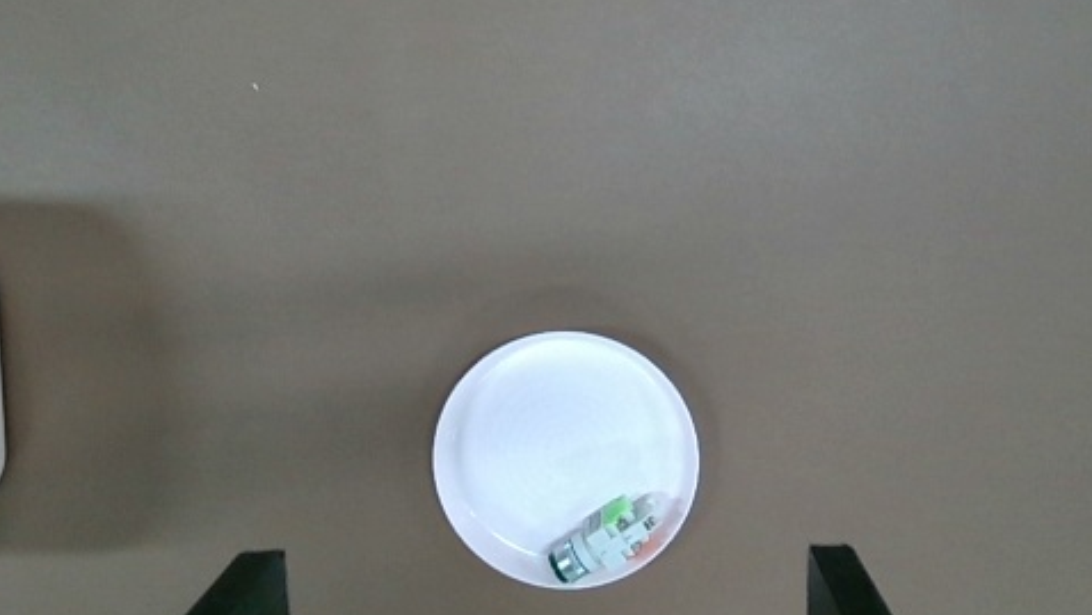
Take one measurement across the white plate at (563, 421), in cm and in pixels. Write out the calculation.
Actual span ≈ 18.4 cm
Edge pixels: (435, 460), (697, 460)
Span in the image = 697 - 435 = 262 px
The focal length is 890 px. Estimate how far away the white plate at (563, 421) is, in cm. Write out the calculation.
Depth = focal length × actual span / span in the image = 890 × 18.4 / 262 = 62.5 cm
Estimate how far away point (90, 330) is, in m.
0.63
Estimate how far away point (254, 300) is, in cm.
62.3
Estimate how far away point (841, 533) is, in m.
0.63
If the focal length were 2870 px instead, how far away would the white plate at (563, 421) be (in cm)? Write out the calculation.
Depth = focal length × actual span / span in the image = 2870 × 18.4 / 262 = 201.6 cm
